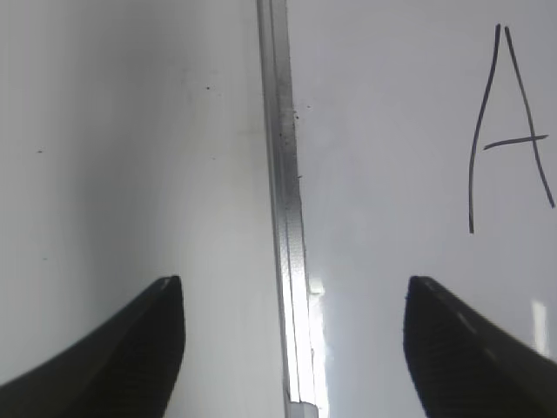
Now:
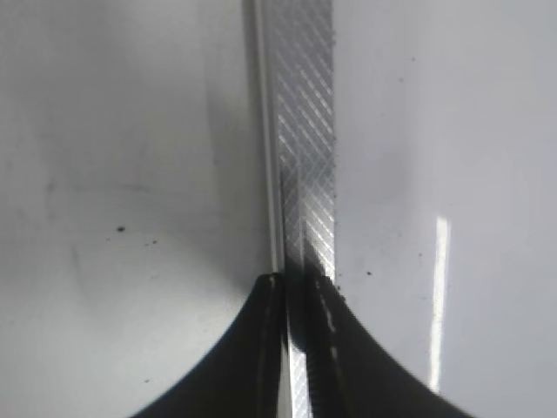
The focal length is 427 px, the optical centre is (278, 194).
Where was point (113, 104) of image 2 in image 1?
[211, 46]
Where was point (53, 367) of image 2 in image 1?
[180, 147]
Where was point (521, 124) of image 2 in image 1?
[378, 57]
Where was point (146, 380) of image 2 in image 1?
[215, 160]
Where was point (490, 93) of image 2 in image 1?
[360, 43]
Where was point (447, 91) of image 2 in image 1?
[340, 42]
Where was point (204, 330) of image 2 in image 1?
[240, 140]
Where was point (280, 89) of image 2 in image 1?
[269, 38]
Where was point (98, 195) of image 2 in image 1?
[203, 78]
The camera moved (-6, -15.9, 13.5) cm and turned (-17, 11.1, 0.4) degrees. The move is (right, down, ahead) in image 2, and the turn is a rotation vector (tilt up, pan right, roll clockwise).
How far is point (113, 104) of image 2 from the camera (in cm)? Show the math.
In image 1: (211, 46)
Lens distortion: small
Without the rotation = (211, 46) rotated by (17, -11.1, -0.4) degrees = (100, -132)
Parallax in y = -132 - 104 = -236 px
Pixels from centre = -132 - 194 = -326 px
Depth = (focal length × move down - pixels from centre × move ahead) / parallax = (427 × (-15.9) - (-326) × 13.5) / (-236) = (-6789.3 - (-4401)) / (-236) = -2388.3 / (-236) = 10.1 cm
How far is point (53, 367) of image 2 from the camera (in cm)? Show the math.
In image 1: (180, 147)
Lens distortion: small
Without the rotation = (180, 147) rotated by (17, -11.1, -0.4) degrees = (73, 2)
Parallax in y = 2 - 367 = -365 px
Pixels from centre = 2 - 194 = -192 px
Depth = (focal length × move down - pixels from centre × move ahead) / parallax = (427 × (-15.9) - (-192) × 13.5) / (-365) = (-6789.3 - (-2592)) / (-365) = -4197.3 / (-365) = 11.5 cm
